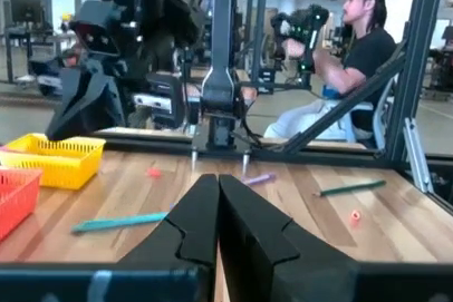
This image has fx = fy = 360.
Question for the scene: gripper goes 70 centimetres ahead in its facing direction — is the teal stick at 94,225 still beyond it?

No

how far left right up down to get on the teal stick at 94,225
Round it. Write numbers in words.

Left: fourteen centimetres; down: twenty-three centimetres

